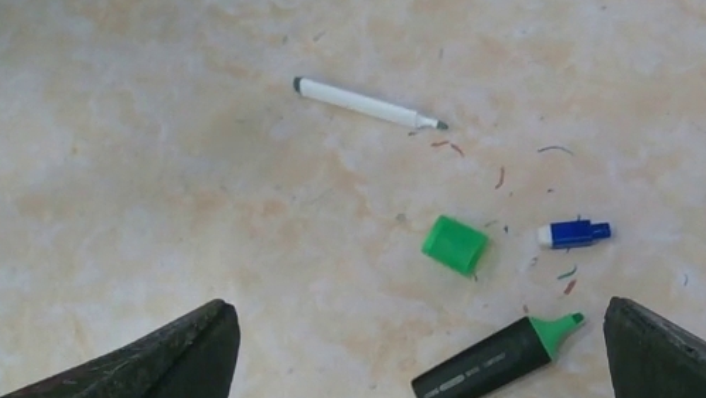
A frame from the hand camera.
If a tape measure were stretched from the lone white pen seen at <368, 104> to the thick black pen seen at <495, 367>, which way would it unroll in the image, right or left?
right
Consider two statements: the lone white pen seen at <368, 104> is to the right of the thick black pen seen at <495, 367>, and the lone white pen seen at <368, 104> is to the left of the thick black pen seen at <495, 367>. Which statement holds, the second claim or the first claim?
the second claim
